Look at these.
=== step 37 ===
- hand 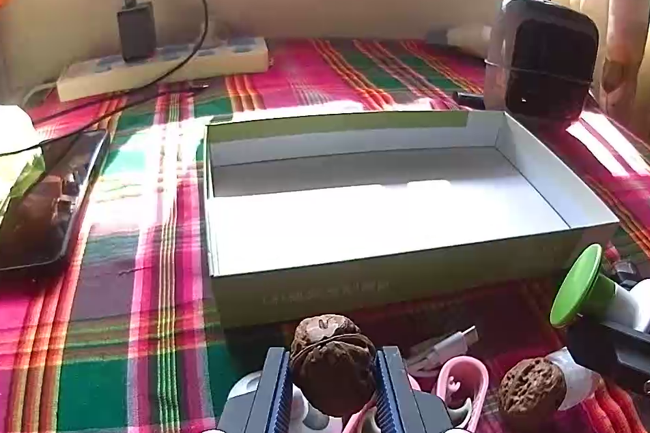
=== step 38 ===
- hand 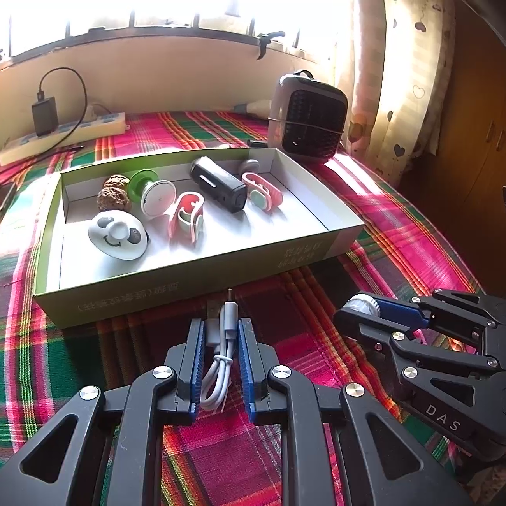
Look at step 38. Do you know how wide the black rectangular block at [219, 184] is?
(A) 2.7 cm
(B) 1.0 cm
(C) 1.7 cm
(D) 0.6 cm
A
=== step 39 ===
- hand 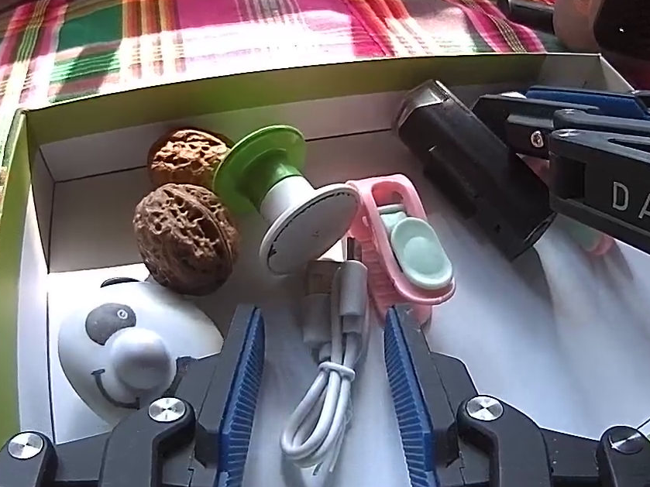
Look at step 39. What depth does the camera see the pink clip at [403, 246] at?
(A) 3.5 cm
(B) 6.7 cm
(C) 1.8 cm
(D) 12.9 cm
D
